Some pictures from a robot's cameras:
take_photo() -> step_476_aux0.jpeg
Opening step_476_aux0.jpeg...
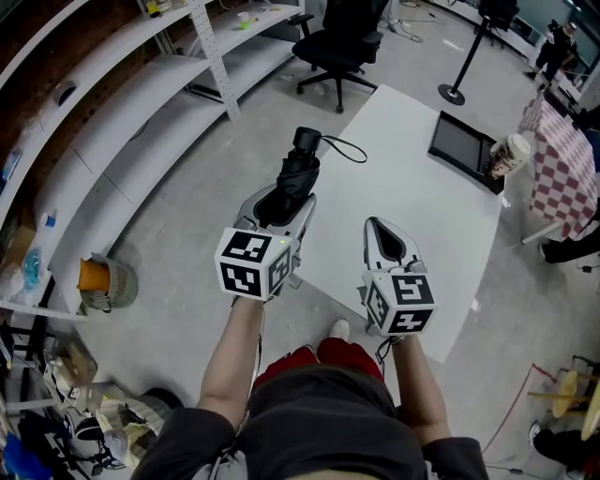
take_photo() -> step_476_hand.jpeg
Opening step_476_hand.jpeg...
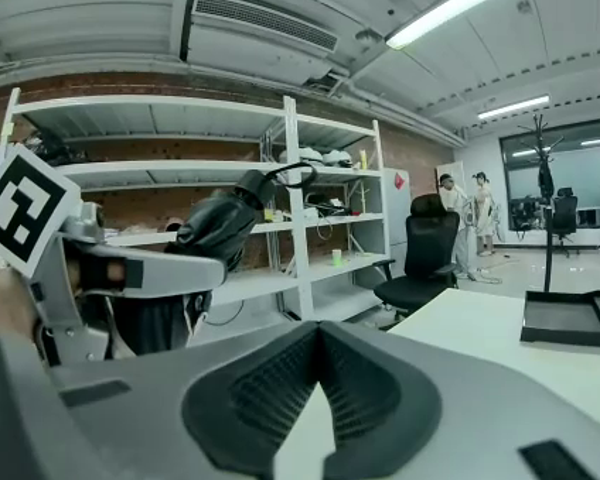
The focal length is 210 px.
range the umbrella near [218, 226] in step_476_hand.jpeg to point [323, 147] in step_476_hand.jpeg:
7.8 feet.
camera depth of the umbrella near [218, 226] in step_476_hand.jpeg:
0.6 feet.
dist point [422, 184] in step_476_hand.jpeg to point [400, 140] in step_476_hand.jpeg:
2.9 feet.
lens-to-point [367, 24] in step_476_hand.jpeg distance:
4.2 feet.
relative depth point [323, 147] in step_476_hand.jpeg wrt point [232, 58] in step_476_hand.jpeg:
2.5 feet.
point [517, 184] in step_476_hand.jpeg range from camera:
10.4 feet.
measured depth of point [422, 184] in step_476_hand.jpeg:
11.1 feet.
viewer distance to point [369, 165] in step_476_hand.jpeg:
6.7 feet.
